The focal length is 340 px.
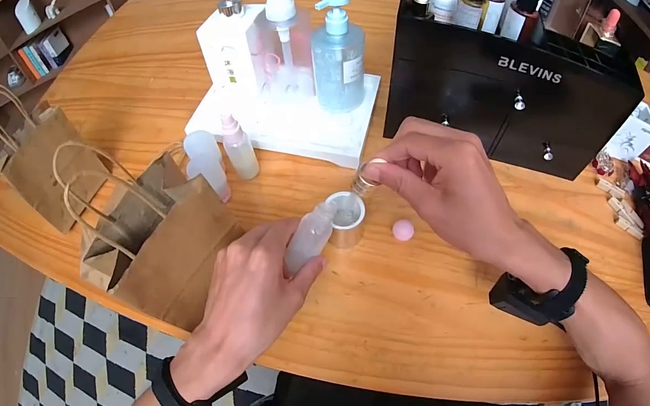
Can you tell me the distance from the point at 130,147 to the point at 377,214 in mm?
395

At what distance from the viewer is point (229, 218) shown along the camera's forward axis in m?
0.31

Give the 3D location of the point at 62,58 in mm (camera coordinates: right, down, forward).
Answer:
(-1587, -877, 1437)

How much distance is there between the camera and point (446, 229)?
24.0cm

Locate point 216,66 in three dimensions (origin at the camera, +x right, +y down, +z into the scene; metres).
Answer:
(-0.150, -0.188, 0.423)

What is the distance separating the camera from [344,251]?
1.240 feet

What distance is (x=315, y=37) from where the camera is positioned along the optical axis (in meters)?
0.38

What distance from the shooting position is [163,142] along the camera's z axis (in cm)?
47.4

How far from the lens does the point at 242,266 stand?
0.26 metres

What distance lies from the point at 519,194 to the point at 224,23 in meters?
0.44

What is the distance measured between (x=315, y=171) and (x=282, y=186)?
45mm

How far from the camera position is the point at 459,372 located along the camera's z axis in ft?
1.00

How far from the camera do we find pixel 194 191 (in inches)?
9.95

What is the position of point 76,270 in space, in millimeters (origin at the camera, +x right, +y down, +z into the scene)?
(-343, 88, 366)

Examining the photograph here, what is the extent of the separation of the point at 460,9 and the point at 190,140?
32.8 cm

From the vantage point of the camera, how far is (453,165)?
223 mm
